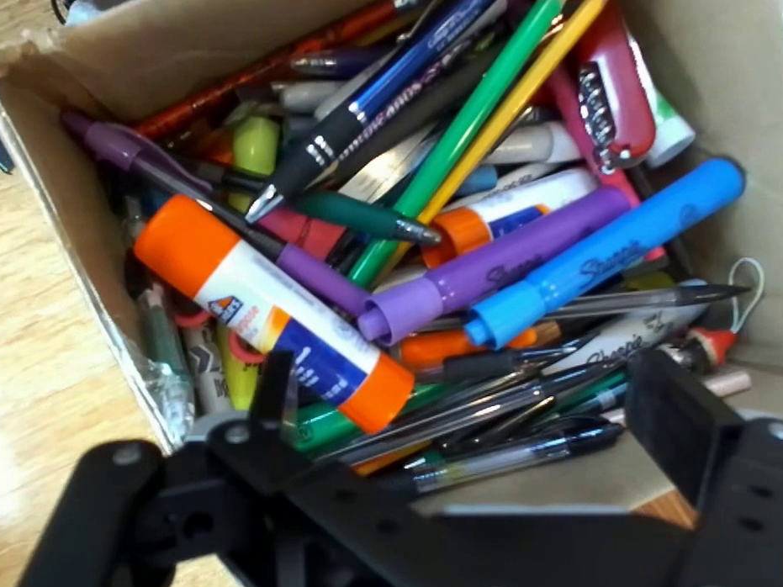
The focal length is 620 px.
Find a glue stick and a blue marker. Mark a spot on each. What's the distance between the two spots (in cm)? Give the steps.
Glue stick: at (276, 316), depth ≈ 20.3 cm
Blue marker: at (604, 252), depth ≈ 22.4 cm
Offset in the image plane ≈ 11.9 cm
Depth offset = 22.4 - 20.3 = 2.1 cm
Distance = √(offset in the image plane² + depth offset²) = √(11.9² + 2.1²) = 12.1 cm
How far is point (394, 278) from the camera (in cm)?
24.7
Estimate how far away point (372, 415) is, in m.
0.212
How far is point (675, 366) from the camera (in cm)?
14.3
